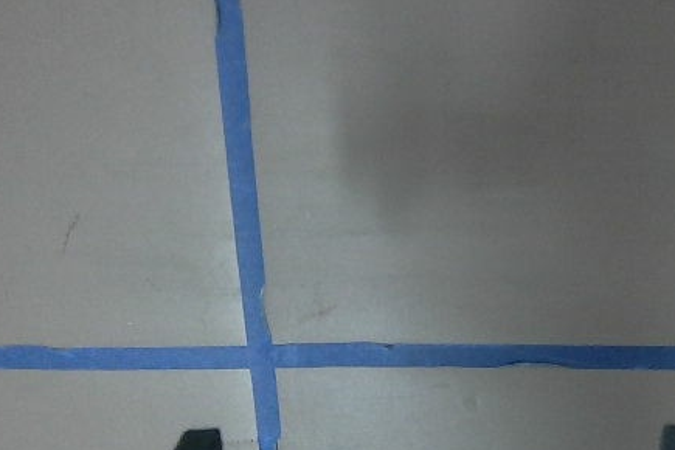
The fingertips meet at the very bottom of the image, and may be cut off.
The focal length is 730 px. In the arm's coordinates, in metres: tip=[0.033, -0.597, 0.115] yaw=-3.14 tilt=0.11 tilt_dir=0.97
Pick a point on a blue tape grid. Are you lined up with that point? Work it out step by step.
Blue tape grid: pixel (259, 357)
Where the gripper would land: (446, 280)
Offset right in the picture ≈ -0.073 m
Offset up in the picture ≈ -0.033 m
Picture right, in the arm's axes = (cos(yaw), sin(yaw)) = (cos(-3.14), sin(-3.14)) = (-1.000, -0.002)
Picture up, in the arm's axes = (-sin(yaw), cos(yaw)) = (0.002, -1.000)
Move = offset right × picture right + offset up × picture up = -0.073 × (-1.000, -0.002) + (-0.033) × (0.002, -1.000) = (0.073, 0.033) m
New position = tip + move = (0.033, -0.597) + (0.073, 0.033) = (0.106, -0.564) m
Distance to move = √(0.073² + 0.033²) = 0.080 m
Lined up (within 0.02 m)? 0.080 ≥ 0.02, so no
